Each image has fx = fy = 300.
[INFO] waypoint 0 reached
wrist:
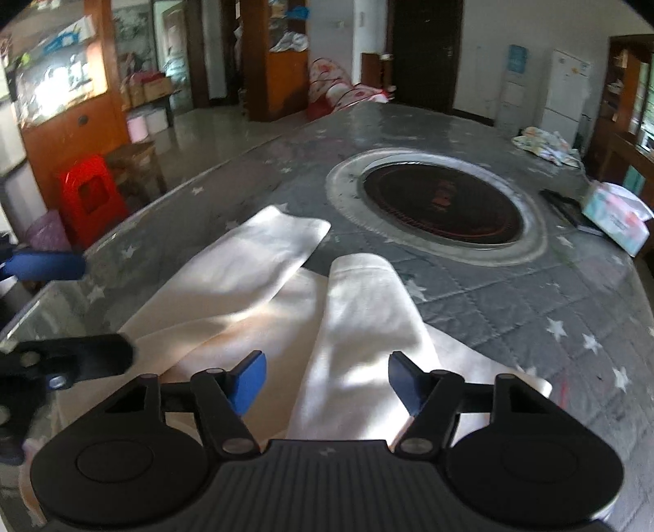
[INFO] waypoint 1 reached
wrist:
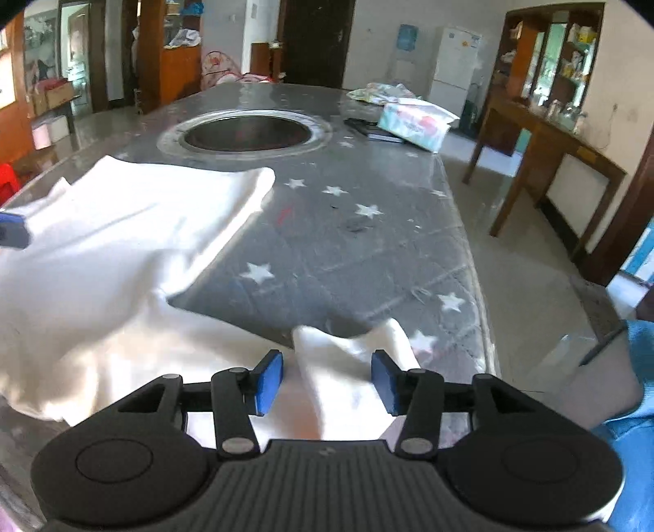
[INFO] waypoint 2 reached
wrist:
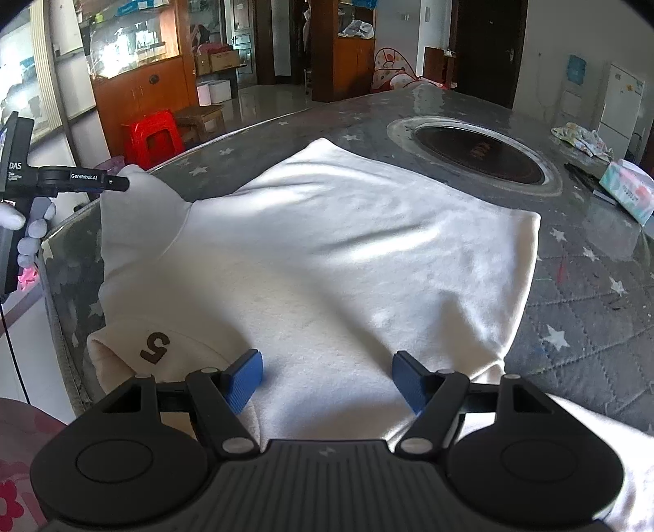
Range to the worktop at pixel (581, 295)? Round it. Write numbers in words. Twenty centimetres
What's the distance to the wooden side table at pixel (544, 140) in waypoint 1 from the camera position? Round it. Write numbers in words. One hundred fourteen centimetres
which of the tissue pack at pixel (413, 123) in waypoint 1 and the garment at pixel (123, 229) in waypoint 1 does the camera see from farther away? The tissue pack
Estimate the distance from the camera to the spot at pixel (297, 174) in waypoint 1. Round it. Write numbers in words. Thirty-six centimetres
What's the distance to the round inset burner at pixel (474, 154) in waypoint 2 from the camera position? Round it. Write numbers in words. Forty-one centimetres
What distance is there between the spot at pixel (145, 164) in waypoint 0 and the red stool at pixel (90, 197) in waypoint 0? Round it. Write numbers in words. Forty-three centimetres
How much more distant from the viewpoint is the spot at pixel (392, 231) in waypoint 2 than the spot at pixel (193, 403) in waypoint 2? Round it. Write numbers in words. Seventeen centimetres
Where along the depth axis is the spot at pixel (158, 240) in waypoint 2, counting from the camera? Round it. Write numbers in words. Twenty-three centimetres
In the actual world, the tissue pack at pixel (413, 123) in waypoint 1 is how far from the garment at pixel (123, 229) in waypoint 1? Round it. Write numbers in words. Forty-eight centimetres
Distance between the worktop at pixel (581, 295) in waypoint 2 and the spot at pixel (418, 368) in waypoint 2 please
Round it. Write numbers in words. Twenty-two centimetres
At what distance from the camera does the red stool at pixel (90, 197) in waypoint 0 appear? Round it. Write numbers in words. One hundred twenty-four centimetres
